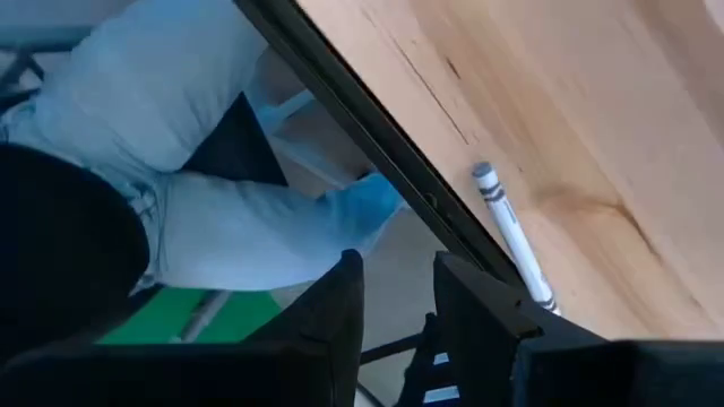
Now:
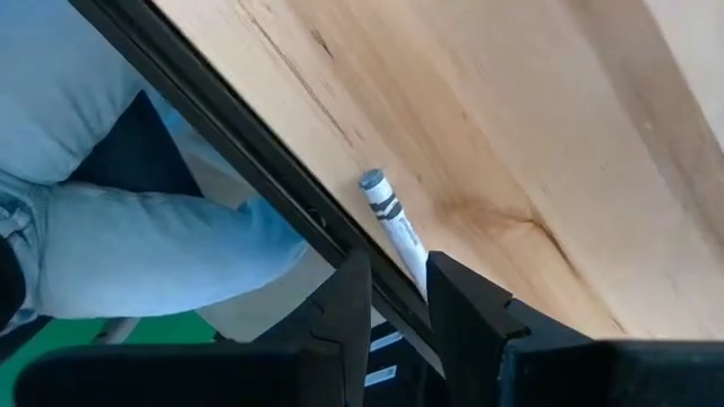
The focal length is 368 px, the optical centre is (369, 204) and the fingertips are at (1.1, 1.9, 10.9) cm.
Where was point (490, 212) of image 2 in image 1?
[580, 198]
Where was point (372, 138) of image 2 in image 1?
[485, 138]
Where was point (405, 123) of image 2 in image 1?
[513, 127]
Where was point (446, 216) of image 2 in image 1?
[541, 201]
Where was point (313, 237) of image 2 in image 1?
[427, 216]
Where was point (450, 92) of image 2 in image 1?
[553, 104]
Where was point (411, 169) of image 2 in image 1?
[514, 162]
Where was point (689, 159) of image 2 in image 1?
out of view
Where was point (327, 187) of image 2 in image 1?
[444, 175]
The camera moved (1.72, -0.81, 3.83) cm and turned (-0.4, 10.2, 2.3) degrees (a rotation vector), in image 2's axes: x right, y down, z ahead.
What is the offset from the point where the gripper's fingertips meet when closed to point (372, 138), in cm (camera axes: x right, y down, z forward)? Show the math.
Match in image 1: (485, 138)
Lens distortion: small
Without the rotation = (485, 138) rotated by (0.4, -10.2, -2.3) degrees = (414, 135)
Parallax in x = 414 - 372 = 42 px
Pixels from centre = 414 - 369 = 45 px
Depth = (focal length * move right - pixels from centre * move ahead) / parallax = (368 * 1.72 - 45 * 3.83) / 42 = (632.96 - 172.35) / 42 = 460.61 / 42 = 11.0 cm
Right of the camera = (x - centre x) * depth / focal length = (372 - 369) * 11.0 / 368 = 0.1 cm
Down from the camera = (y - centre y) * depth / focal length = (138 - 204) * 11.0 / 368 = -2.0 cm
Offset = (right, down, depth) - fingertips = (0.1, -2.0, 11.0) - (1.1, 1.9, 10.9) = (-1.0, -3.9, 0.1) cm
Between the fingers? no
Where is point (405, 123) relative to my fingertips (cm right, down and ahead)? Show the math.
Match in image 1: (513, 127)
Lens distortion: small
Without the rotation = (513, 127) rotated by (0.4, -10.2, -2.3) degrees = (439, 124)
Parallax in x = 439 - 405 = 34 px
Pixels from centre = 439 - 369 = 70 px
Depth = (focal length * move right - pixels from centre * move ahead) / parallax = (368 * 1.72 - 70 * 3.83) / 34 = (632.96 - 268.1) / 34 = 364.86 / 34 = 10.7 cm
Right of the camera = (x - centre x) * depth / focal length = (405 - 369) * 10.7 / 368 = 1.0 cm
Down from the camera = (y - centre y) * depth / focal length = (123 - 204) * 10.7 / 368 = -2.4 cm
Offset = (right, down, depth) - fingertips = (1.0, -2.4, 10.7) - (1.1, 1.9, 10.9) = (-0.1, -4.3, -0.2) cm
Between the fingers? no
